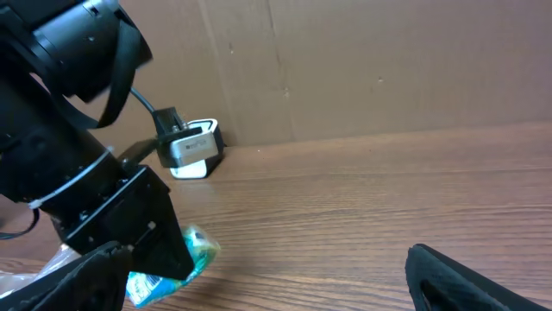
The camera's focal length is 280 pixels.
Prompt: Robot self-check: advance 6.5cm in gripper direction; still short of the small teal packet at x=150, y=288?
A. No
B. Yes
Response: B

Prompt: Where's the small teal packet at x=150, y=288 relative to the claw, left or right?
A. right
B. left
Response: B

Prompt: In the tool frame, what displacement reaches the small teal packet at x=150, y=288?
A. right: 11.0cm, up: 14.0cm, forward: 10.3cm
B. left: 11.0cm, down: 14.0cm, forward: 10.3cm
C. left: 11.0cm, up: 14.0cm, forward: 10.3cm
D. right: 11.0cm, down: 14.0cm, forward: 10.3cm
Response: B

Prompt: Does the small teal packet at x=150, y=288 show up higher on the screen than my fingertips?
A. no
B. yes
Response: A

